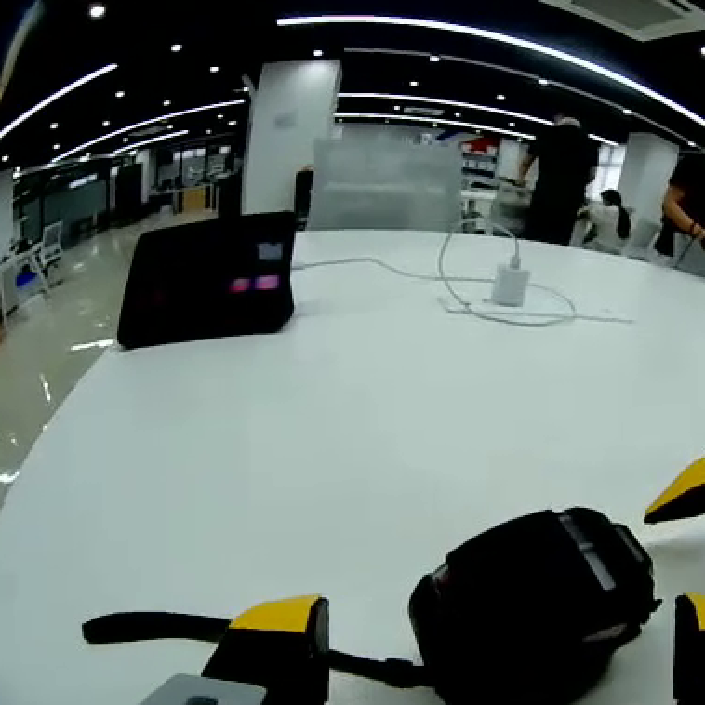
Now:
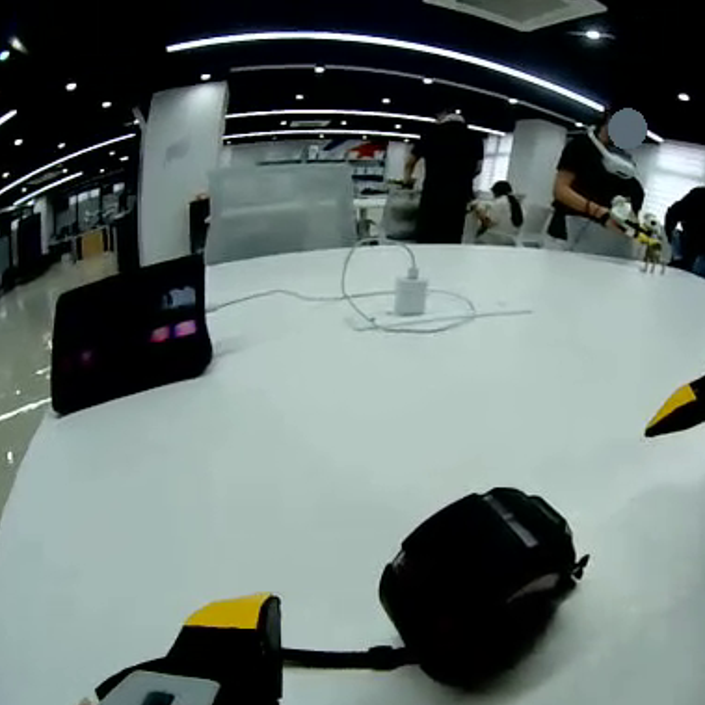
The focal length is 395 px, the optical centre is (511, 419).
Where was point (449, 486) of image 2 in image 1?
[517, 499]
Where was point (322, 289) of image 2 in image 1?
[418, 266]
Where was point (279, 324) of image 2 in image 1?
[369, 295]
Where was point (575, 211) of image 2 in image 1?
[681, 229]
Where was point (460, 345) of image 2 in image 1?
[555, 343]
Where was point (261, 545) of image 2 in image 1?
[298, 517]
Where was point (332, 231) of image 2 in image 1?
[437, 218]
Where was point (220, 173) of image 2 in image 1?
[326, 146]
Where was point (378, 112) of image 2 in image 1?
[493, 108]
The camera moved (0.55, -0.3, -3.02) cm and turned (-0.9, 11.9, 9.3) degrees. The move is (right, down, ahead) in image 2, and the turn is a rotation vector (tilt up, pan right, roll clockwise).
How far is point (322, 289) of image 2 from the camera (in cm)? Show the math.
In image 1: (418, 266)
Lens distortion: too large to triangulate
Depth by eye ≈ 61.7 cm
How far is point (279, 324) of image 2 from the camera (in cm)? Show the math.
In image 1: (369, 295)
Lens distortion: too large to triangulate
Depth by eye ≈ 47.1 cm
